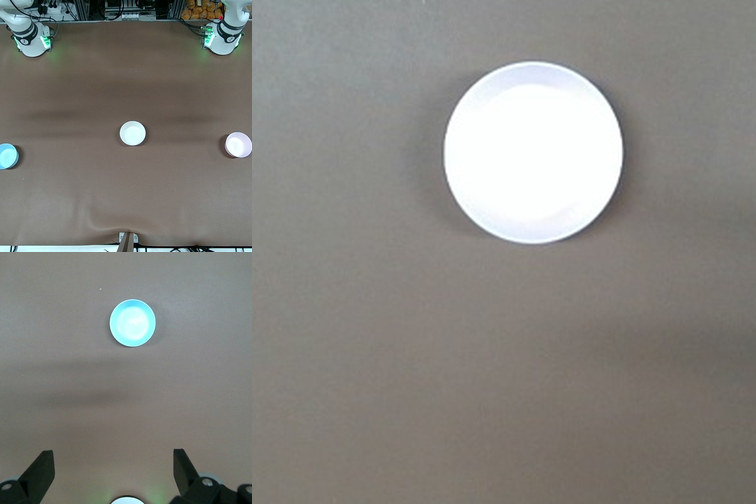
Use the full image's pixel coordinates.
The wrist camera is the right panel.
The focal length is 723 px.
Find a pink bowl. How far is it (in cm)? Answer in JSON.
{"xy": [533, 153], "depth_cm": 51.9}
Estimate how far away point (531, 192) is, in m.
0.524
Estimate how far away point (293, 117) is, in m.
0.524
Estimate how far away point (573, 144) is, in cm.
51.5
